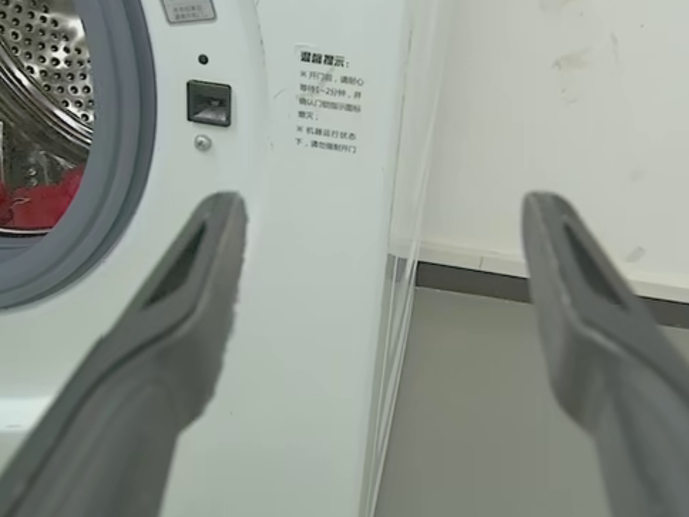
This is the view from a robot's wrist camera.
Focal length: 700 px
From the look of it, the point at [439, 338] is 99.3cm from the camera.
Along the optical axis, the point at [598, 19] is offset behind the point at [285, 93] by 51.9cm.
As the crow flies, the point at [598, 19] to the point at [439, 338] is 47.4cm.
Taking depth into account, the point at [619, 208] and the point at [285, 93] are 75.4cm apart.
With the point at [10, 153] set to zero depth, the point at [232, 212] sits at -54.7cm.
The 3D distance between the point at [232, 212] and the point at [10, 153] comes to 62.7cm.
